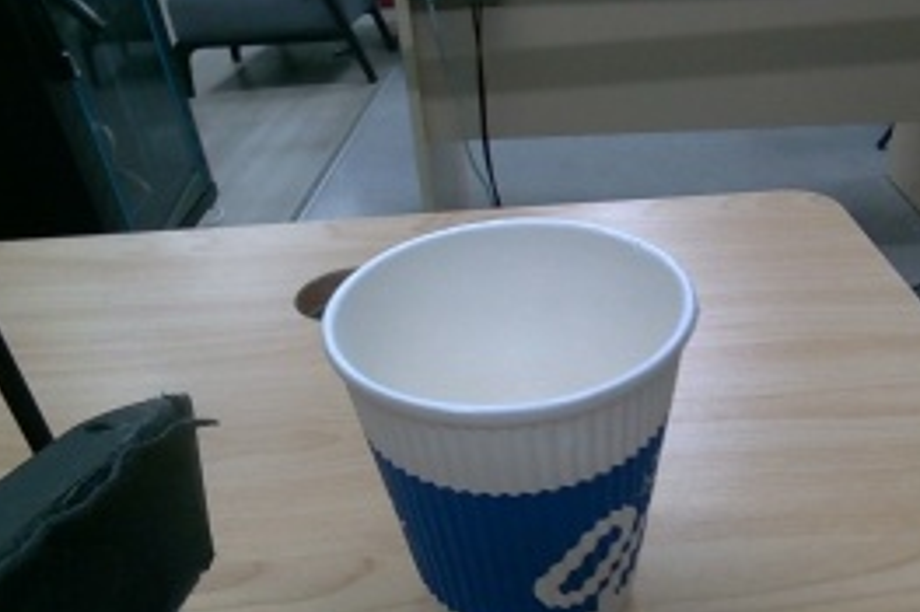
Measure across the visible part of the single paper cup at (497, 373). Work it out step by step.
True span ≈ 9.9 cm
Opposite edges: (441, 605), (534, 221)
Span in the image = √((534 − 441)² + (605 − 221)²) = 395 px
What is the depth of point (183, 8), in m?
2.827
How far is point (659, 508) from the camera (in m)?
0.235
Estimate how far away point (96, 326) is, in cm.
34.7
